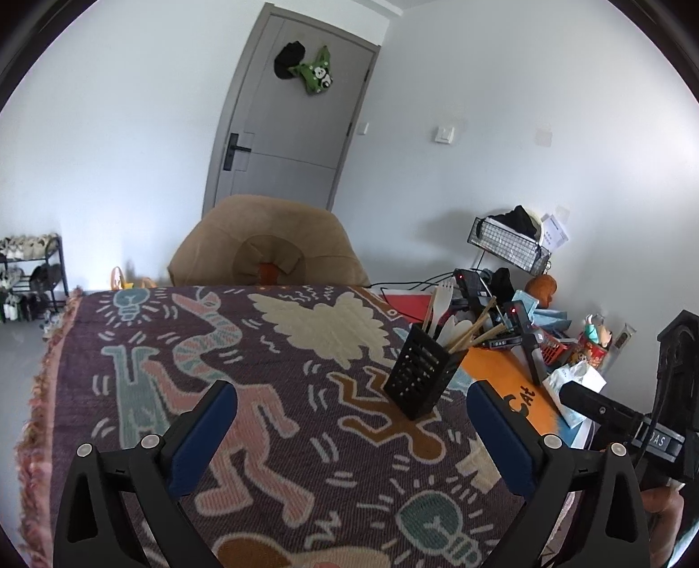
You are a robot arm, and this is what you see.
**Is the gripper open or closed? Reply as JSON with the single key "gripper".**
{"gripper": "open"}

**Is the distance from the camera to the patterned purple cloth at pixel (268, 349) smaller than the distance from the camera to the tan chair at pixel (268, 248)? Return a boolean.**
true

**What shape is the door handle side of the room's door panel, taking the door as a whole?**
The door is a tall rectangle.

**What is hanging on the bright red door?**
The door is grey; a black cap and something green hang on it.

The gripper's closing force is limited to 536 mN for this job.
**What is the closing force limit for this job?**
The closing force limit is 536 mN.

